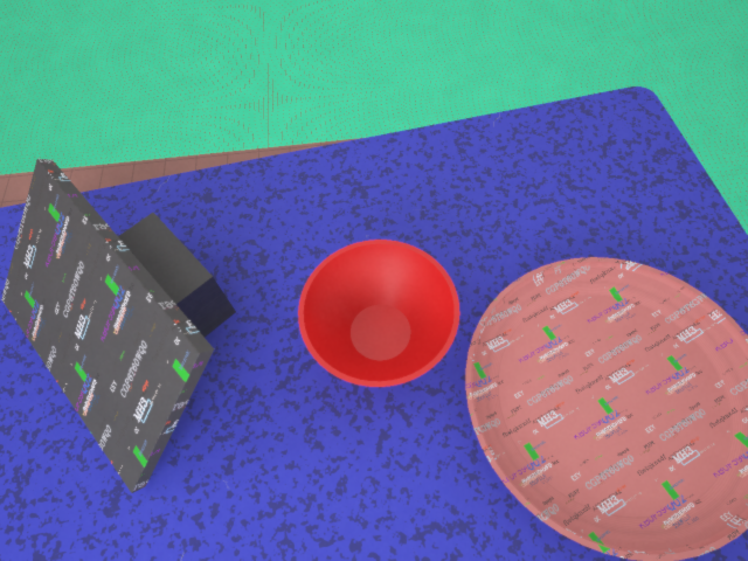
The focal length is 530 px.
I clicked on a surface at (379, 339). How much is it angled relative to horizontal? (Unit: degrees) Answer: 0
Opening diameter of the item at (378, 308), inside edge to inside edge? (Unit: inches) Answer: 3.5
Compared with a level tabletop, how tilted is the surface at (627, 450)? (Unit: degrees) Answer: 0
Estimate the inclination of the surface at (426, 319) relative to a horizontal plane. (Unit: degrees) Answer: 52
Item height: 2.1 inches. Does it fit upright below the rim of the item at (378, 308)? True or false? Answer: False
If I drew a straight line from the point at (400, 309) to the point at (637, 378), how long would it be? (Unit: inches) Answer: 6.0
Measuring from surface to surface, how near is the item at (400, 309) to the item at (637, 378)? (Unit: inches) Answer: 0.8
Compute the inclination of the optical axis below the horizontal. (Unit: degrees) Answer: 62
